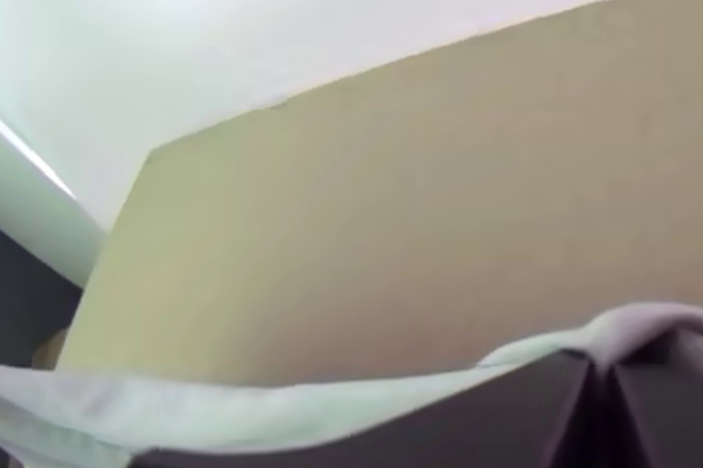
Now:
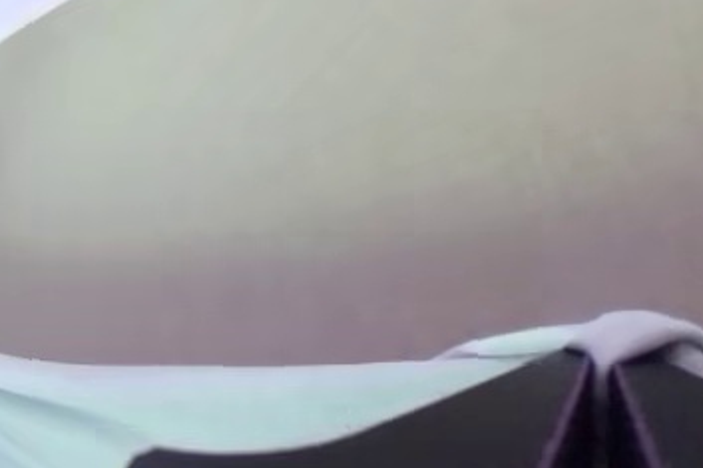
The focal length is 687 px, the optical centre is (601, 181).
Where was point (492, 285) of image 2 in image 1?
[701, 158]
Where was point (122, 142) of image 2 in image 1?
[450, 132]
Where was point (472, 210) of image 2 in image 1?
[691, 131]
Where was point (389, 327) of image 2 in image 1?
[645, 183]
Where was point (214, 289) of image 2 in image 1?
[528, 187]
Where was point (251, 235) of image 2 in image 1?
[558, 159]
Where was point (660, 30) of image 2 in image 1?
out of view
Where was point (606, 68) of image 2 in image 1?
out of view
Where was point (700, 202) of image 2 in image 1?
out of view
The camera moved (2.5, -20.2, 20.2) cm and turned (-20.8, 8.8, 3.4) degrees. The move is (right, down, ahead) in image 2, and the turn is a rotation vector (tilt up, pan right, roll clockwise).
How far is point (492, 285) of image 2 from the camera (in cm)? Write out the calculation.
In image 1: (701, 158)
Lens distortion: small
Corrected for the turn = (701, 158) rotated by (20.8, -8.8, -3.4) degrees = (588, -109)
Shift in y = -109 - 285 = -394 px
Pixels from centre = -109 - 181 = -290 px
Depth = (focal length × move down - pixels from centre × move ahead) / shift = (687 × (-20.2) - (-290) × 20.2) / (-394) = (-13877.4 - (-5858)) / (-394) = -8019.4 / (-394) = 20.4 cm
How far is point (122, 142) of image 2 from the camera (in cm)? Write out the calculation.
In image 1: (450, 132)
Lens distortion: too large to triangulate
Depth ≈ 28.1 cm
